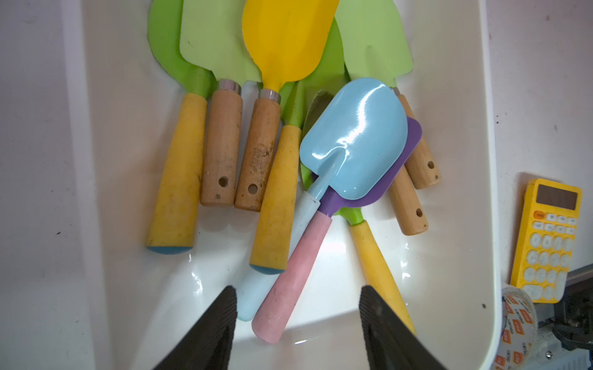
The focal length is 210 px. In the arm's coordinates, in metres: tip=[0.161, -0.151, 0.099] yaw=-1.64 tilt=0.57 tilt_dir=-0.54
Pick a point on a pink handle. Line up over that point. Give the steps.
Pink handle: at (290, 278)
Where the gripper would land: (281, 269)
Gap right in the image: about 0.013 m
Gap up in the image: about -0.017 m
Image right, in the arm's axes = (cos(yaw), sin(yaw)) = (cos(-1.64), sin(-1.64)) = (-0.069, -0.998)
Image up, in the arm's axes = (-sin(yaw), cos(yaw)) = (0.998, -0.069)
Move = gap right * image right + gap up * image up = 0.013 * (-0.069, -0.998) + (-0.017) * (0.998, -0.069) = (-0.018, -0.012) m
Goal = tip + move = (0.161, -0.151) + (-0.018, -0.012) = (0.143, -0.163) m
Distance to move = sqrt((-0.018)^2 + (-0.012)^2) = 0.022 m
Already lined up (within 0.02 m)? 0.022 >= 0.02, so no
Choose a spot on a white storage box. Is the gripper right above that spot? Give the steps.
White storage box: at (465, 160)
Where the gripper would land: (281, 269)
Gap right in the image: about 0.146 m
Gap up in the image: about 0.067 m
Image right, in the arm's axes = (cos(yaw), sin(yaw)) = (cos(-1.64), sin(-1.64)) = (-0.069, -0.998)
Image up, in the arm's axes = (-sin(yaw), cos(yaw)) = (0.998, -0.069)
Move = gap right * image right + gap up * image up = 0.146 * (-0.069, -0.998) + 0.067 * (0.998, -0.069) = (0.057, -0.150) m
Goal = tip + move = (0.161, -0.151) + (0.057, -0.150) = (0.218, -0.301) m
Distance to move = sqrt(0.057^2 + (-0.150)^2) = 0.160 m
Lined up (within 0.02 m)? 0.160 >= 0.02, so no
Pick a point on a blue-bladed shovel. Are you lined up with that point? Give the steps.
Blue-bladed shovel: at (353, 137)
Where the gripper would land: (281, 269)
Gap right in the image: about 0.058 m
Gap up in the image: about 0.083 m
Image right, in the arm's axes = (cos(yaw), sin(yaw)) = (cos(-1.64), sin(-1.64)) = (-0.069, -0.998)
Image up, in the arm's axes = (-sin(yaw), cos(yaw)) = (0.998, -0.069)
Move = gap right * image right + gap up * image up = 0.058 * (-0.069, -0.998) + 0.083 * (0.998, -0.069) = (0.079, -0.064) m
Goal = tip + move = (0.161, -0.151) + (0.079, -0.064) = (0.240, -0.215) m
Distance to move = sqrt(0.079^2 + (-0.064)^2) = 0.102 m
Lined up (within 0.02 m)? 0.102 >= 0.02, so no
